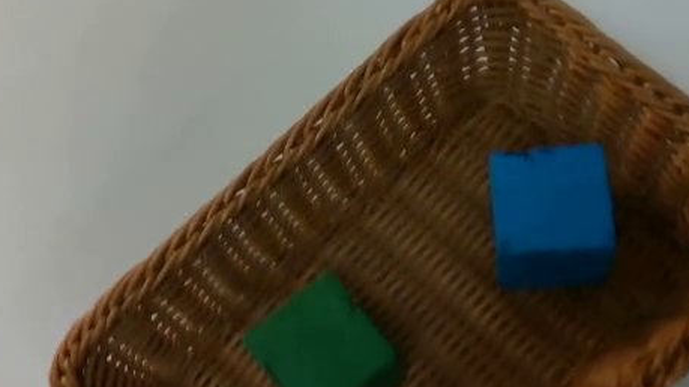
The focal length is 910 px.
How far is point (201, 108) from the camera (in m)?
0.51
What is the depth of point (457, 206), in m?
0.46
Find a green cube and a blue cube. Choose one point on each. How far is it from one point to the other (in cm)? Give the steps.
Green cube: pixel (330, 363), depth ≈ 38.1 cm
Blue cube: pixel (551, 201), depth ≈ 39.5 cm
Gap in the image plane ≈ 11.7 cm
Depth gap = 39.5 − 38.1 = 1.4 cm
Total distance = √(gap in the image plane² + depth gap²) = √(11.7² + 1.4²) = 11.8 cm
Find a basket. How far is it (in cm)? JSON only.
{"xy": [529, 381], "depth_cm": 42.0}
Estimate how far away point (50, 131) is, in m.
0.51
